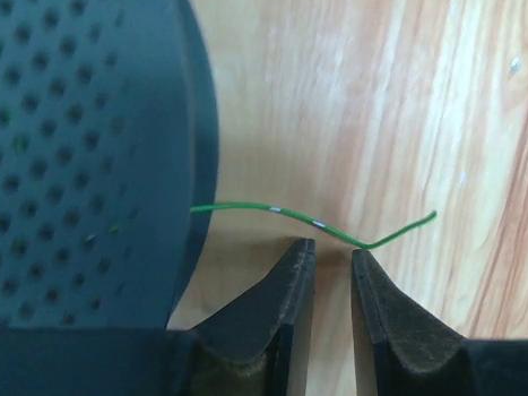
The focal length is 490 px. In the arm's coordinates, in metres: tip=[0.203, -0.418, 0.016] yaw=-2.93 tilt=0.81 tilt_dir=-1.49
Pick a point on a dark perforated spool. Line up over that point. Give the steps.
Dark perforated spool: at (27, 68)
Where the gripper would land: (329, 252)
Error right in the image ≈ -0.085 m
Error up in the image ≈ 0.053 m
Image right, in the arm's axes = (cos(yaw), sin(yaw)) = (cos(-2.93), sin(-2.93)) = (-0.978, -0.210)
Image up, in the arm's axes = (-sin(yaw), cos(yaw)) = (0.210, -0.978)
Move = error right × image right + error up × image up = -0.085 × (-0.978, -0.210) + 0.053 × (0.210, -0.978) = (0.094, -0.034) m
New position = tip + move = (0.203, -0.418) + (0.094, -0.034) = (0.297, -0.452) m
Distance to move = √(0.094² + (-0.034)²) = 0.100 m
Already lined up (within 0.02 m)? 0.100 ≥ 0.02, so no
